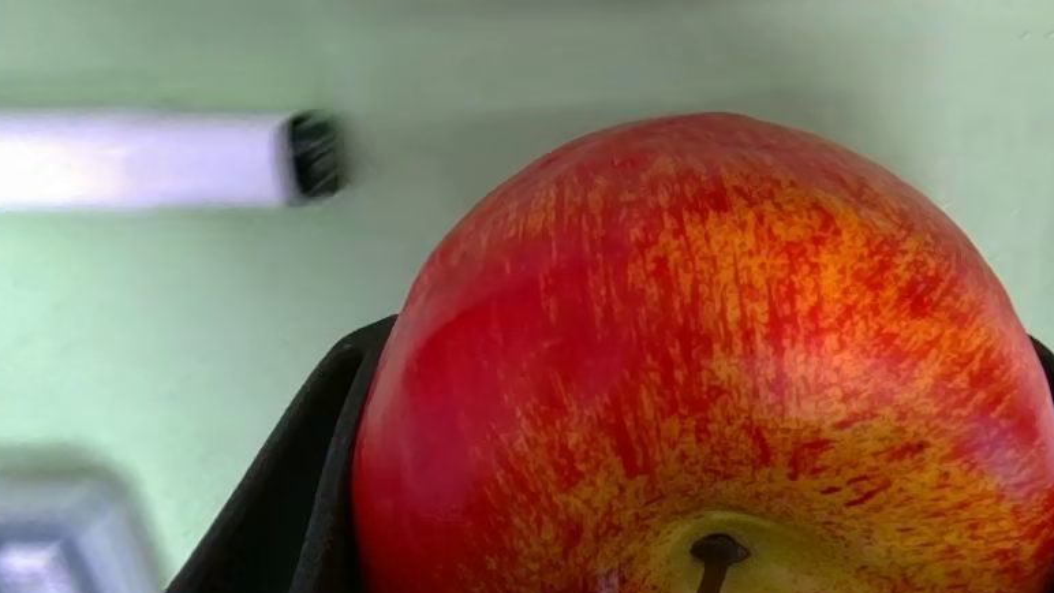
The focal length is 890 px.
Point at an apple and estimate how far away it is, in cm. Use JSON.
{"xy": [713, 476], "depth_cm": 7.4}
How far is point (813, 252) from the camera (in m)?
0.074
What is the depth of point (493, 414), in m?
0.074
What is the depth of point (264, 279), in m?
0.159
